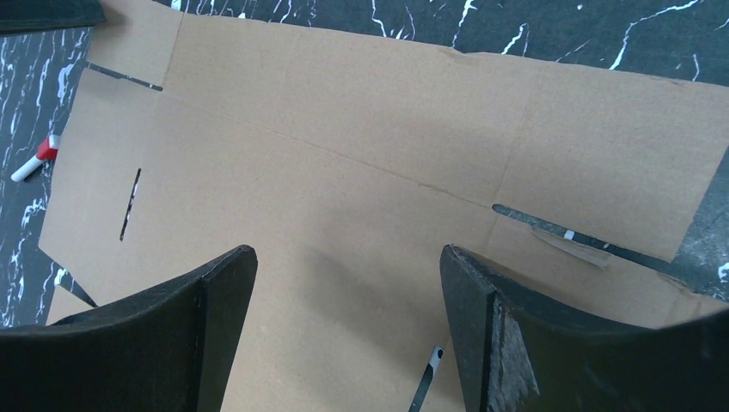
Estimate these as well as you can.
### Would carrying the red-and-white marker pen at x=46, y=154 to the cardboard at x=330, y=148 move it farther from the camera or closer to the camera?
Closer.

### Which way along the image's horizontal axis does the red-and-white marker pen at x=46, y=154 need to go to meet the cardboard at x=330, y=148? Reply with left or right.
Right.

